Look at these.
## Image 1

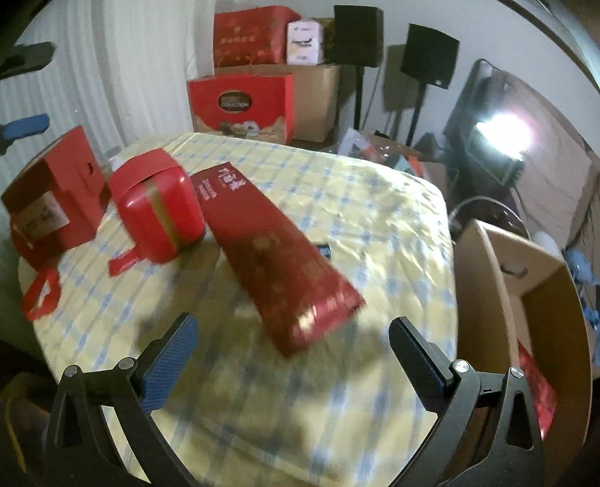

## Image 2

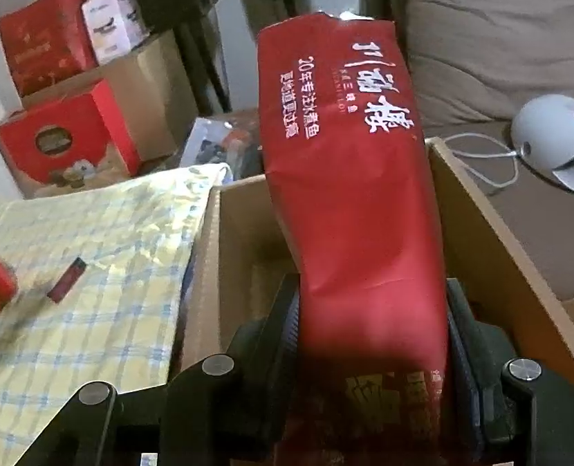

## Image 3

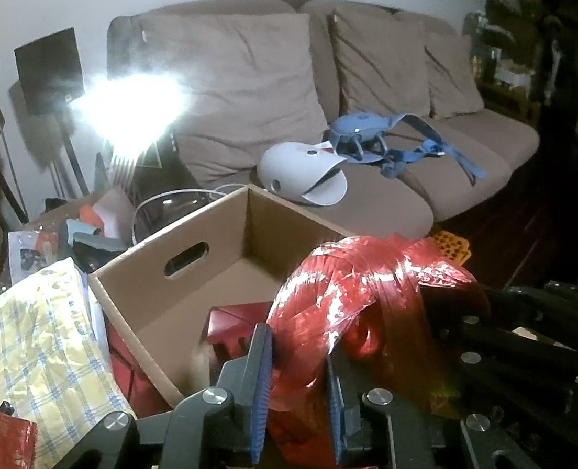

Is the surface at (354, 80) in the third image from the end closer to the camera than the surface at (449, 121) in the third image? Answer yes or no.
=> Yes
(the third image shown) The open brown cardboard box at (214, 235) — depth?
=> 408 mm
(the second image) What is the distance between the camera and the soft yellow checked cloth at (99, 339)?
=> 354 mm
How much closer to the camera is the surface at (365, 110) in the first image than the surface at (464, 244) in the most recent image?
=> 155 mm
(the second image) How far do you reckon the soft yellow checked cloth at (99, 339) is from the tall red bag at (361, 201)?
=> 323 mm
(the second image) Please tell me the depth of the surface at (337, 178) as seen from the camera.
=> 126 mm
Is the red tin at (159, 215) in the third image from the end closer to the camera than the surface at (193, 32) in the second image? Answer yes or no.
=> Yes
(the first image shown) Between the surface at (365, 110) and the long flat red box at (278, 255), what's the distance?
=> 1020 mm
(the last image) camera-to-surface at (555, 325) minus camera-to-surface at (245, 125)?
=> -740 mm
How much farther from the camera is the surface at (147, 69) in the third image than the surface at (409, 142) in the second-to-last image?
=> 623 mm
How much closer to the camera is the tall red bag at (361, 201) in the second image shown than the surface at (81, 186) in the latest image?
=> 777 mm
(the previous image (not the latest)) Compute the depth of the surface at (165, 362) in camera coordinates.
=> 324 mm
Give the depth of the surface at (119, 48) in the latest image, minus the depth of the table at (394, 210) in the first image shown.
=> 565 mm
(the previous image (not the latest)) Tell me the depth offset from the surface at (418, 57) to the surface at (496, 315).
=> -476 mm
